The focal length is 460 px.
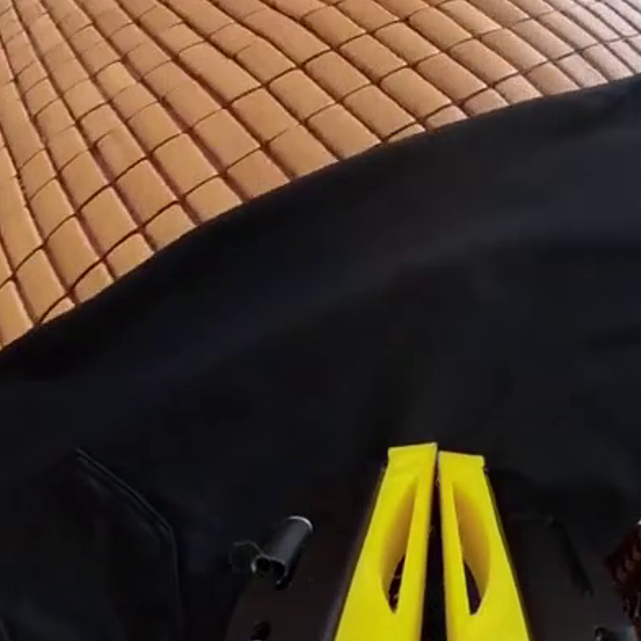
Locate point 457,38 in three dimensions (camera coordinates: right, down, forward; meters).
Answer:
(0.079, -0.200, 0.286)

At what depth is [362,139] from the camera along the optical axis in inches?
10.42

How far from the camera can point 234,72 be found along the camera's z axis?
0.983 feet

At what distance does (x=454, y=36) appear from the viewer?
0.941ft

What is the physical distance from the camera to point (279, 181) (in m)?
0.264

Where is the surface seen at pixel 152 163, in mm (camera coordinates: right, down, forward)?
(-105, -98, 279)

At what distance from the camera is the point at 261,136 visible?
275mm

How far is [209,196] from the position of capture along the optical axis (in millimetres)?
264

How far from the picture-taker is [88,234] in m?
0.266

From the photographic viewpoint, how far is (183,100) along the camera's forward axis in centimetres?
29.7

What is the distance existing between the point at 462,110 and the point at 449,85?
0.074 ft

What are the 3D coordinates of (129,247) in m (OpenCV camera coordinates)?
(-0.108, -0.045, 0.258)

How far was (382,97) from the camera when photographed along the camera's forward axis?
27.5 centimetres
